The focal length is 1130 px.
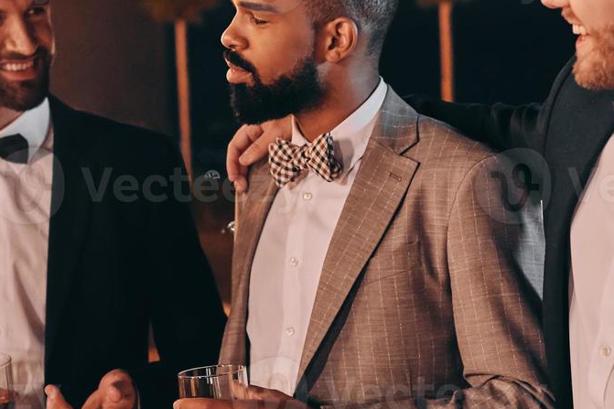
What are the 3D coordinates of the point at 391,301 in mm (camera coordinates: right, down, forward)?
(134, 154, 1790)

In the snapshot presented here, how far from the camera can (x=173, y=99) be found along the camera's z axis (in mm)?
5443

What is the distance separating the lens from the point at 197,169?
5.51 metres

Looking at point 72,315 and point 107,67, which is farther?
point 107,67

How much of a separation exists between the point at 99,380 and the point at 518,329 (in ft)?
2.85

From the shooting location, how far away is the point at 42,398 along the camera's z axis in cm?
211

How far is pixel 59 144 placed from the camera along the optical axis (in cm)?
228

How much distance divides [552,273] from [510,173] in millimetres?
221

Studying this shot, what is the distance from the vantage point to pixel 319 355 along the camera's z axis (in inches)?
71.4

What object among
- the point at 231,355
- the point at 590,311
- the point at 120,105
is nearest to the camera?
the point at 590,311

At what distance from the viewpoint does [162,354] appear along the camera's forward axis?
2.28 metres

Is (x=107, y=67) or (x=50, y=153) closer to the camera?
(x=50, y=153)

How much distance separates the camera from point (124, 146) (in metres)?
2.27

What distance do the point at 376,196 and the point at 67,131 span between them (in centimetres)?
77

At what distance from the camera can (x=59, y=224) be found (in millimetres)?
2193

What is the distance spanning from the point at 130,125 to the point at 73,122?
0.12 m

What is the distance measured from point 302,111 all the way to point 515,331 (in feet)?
1.76

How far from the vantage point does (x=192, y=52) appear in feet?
18.1

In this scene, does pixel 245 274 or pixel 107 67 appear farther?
pixel 107 67

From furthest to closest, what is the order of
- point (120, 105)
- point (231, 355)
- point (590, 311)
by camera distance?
point (120, 105) > point (231, 355) > point (590, 311)

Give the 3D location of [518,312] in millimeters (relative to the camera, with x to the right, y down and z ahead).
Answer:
(322, 164, 1714)

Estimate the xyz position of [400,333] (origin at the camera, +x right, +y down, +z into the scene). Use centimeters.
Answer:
(15, 20, 179)

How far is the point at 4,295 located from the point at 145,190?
34 centimetres
